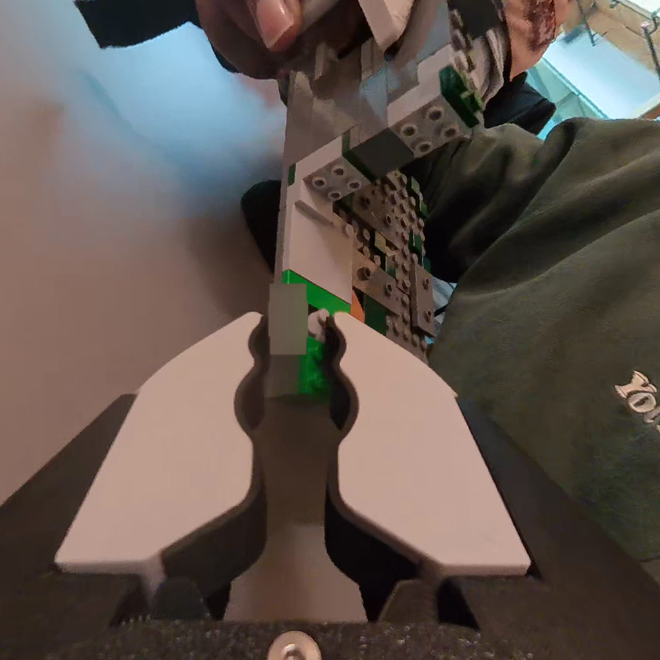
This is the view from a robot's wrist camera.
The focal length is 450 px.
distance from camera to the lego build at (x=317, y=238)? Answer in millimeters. around 150mm
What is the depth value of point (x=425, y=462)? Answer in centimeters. around 8cm
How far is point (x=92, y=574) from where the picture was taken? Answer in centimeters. around 6cm
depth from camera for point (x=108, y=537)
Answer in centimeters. around 6cm
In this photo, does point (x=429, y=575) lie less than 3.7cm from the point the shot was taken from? no
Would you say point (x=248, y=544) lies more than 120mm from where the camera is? no
